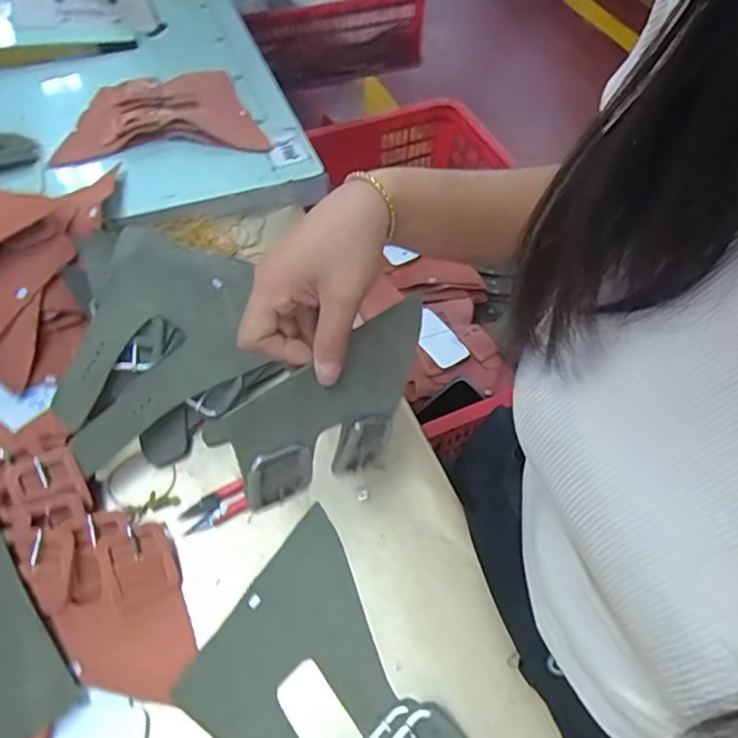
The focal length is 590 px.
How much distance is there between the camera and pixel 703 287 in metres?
0.200

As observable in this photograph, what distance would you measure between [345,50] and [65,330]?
44.15 inches

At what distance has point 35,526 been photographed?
395mm

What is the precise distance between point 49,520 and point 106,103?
492mm

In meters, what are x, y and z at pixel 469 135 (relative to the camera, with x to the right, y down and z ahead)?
(0.176, -0.411, 1.034)

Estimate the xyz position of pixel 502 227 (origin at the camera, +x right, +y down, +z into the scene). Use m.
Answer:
(0.091, -0.096, 0.399)

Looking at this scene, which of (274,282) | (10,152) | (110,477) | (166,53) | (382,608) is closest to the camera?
(274,282)

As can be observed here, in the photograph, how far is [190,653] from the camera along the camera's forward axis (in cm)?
39.6

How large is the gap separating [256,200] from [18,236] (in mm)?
230

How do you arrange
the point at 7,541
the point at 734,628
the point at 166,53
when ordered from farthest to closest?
1. the point at 166,53
2. the point at 7,541
3. the point at 734,628

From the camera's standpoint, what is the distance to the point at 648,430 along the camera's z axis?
0.219 meters

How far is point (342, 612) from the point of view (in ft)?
1.381

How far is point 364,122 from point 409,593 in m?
0.838

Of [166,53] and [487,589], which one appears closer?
[487,589]

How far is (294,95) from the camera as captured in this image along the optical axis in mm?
1347

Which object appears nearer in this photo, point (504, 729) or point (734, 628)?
point (734, 628)

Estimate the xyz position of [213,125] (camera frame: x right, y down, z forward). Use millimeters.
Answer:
(-179, -279, 676)

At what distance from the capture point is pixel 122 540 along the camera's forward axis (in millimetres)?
410

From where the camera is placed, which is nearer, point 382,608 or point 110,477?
point 382,608

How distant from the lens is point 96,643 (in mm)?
383

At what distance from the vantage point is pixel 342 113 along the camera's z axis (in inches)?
58.76

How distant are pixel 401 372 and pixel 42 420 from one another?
11.40 inches

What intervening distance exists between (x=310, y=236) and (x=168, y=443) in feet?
0.732
